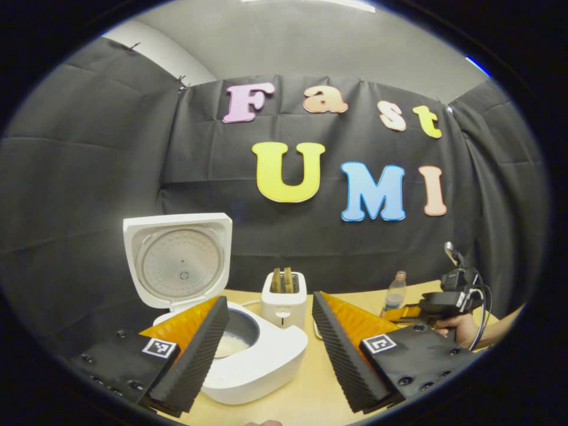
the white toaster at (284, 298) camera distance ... 497 mm
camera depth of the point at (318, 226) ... 888 mm
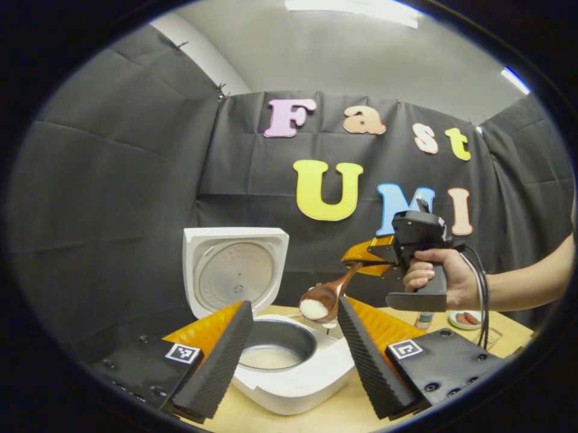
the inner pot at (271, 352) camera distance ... 399 mm
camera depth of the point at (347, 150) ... 959 mm
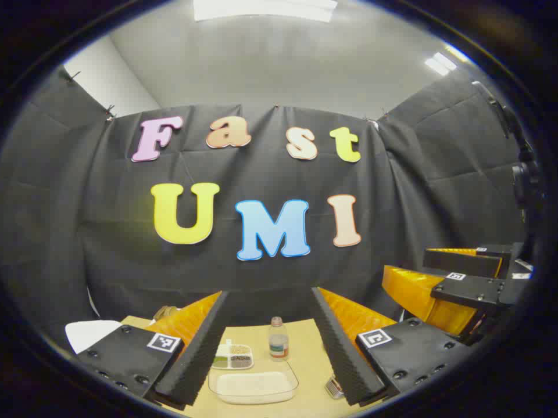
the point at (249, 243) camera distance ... 873 mm
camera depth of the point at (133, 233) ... 721 mm
